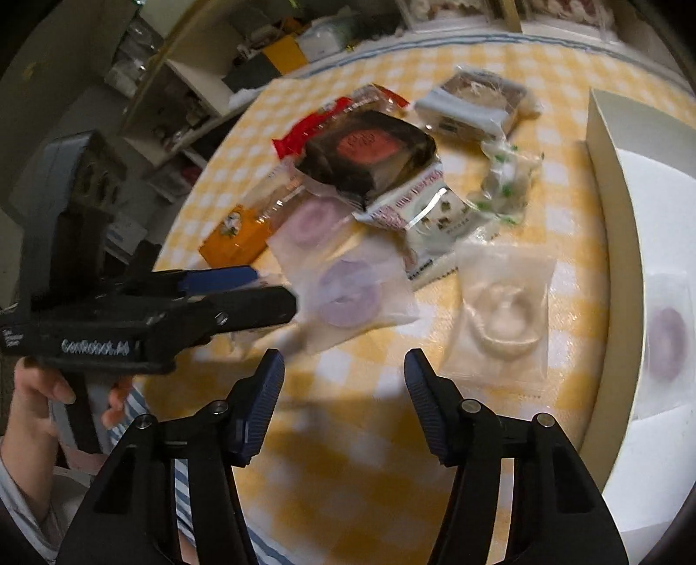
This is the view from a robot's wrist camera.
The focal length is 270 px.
the spot at pixel (320, 259) camera distance: 17.0 cm.
the spot at pixel (327, 392) depth (from camera): 14.8 cm.
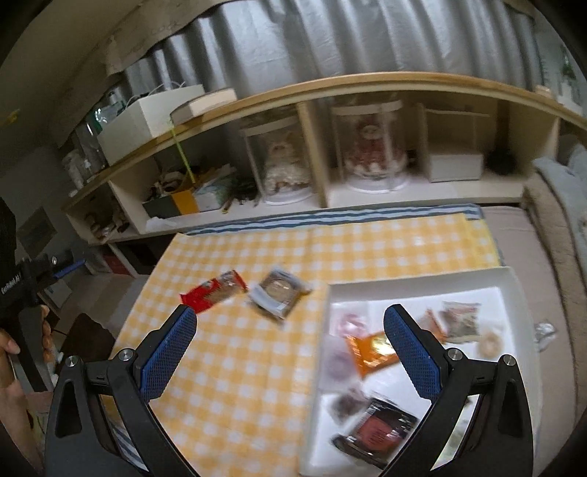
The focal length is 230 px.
the spot at pixel (409, 403) camera distance: 19.8 cm.
the spot at pixel (182, 401) depth (from camera): 25.9 cm.
